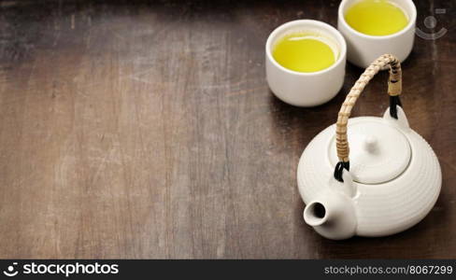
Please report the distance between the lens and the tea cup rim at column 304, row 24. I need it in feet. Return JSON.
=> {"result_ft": 4.1}
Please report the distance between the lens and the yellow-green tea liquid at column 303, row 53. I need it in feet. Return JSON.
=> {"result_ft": 4.1}
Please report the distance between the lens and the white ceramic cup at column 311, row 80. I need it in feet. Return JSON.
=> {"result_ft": 4.0}
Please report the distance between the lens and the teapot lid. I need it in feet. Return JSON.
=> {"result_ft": 3.6}
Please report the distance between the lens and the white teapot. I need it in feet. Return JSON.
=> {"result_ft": 3.6}
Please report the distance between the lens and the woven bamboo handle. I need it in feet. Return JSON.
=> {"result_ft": 3.5}
